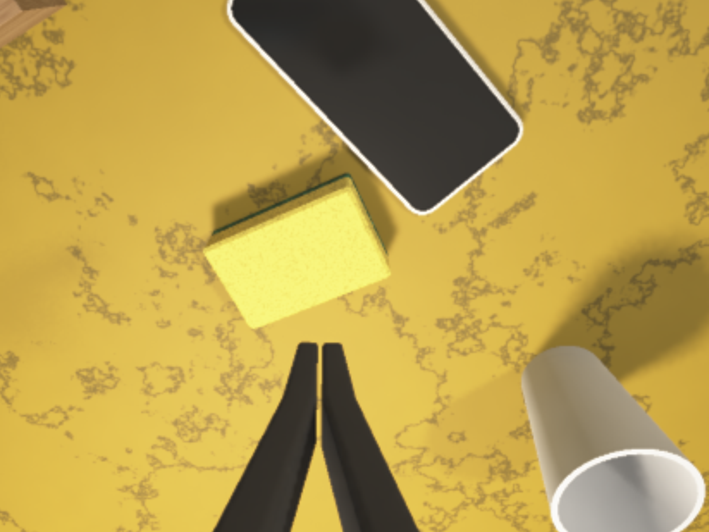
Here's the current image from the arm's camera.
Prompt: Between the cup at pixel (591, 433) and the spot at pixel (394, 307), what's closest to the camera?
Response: the cup at pixel (591, 433)

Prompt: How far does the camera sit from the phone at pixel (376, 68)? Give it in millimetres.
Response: 274 millimetres

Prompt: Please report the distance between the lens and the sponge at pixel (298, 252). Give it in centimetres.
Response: 30.1 centimetres

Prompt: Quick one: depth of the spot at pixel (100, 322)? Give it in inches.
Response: 13.8 inches

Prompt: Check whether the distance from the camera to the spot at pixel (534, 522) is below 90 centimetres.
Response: yes

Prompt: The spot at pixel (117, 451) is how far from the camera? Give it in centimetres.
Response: 40.0 centimetres

